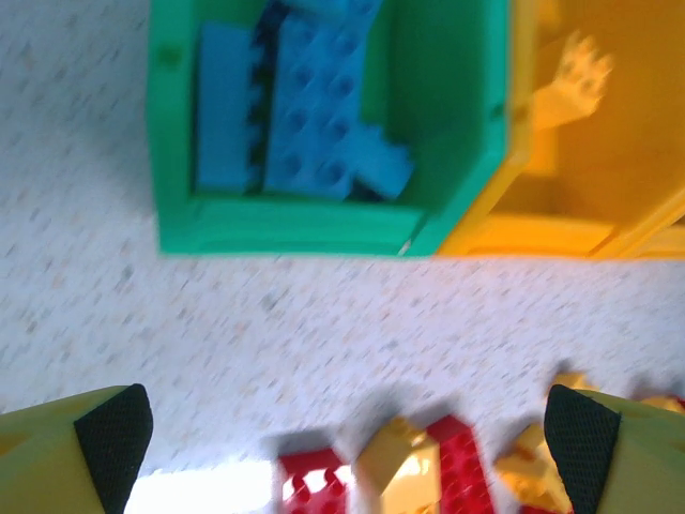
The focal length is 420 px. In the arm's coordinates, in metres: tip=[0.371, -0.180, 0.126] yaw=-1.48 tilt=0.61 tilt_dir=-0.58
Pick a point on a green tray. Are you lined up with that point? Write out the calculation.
Green tray: pixel (289, 225)
Where the gripper would land if it went straight down: (254, 325)
Gap right in the image ~ 0.007 m
Gap up in the image ~ 0.046 m
Image right, in the arm's axes = (cos(yaw), sin(yaw)) = (cos(-1.48), sin(-1.48)) = (0.091, -0.996)
Image up, in the arm's axes = (-sin(yaw), cos(yaw)) = (0.996, 0.091)
Move = gap right * image right + gap up * image up = 0.007 * (0.091, -0.996) + 0.046 * (0.996, 0.091) = (0.046, -0.003) m
Goal = tip + move = (0.371, -0.180) + (0.046, -0.003) = (0.417, -0.183) m
Length of the move = sqrt(0.046**2 + (-0.003)**2) = 0.046 m
Lined up (within 0.02 m)? 0.046 >= 0.02, so no
